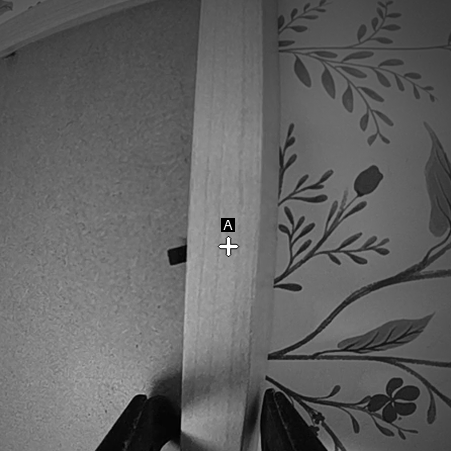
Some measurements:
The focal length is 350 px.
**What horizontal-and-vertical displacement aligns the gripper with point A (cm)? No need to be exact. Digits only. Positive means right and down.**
0, -5

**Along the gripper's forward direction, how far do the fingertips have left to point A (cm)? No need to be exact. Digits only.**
1

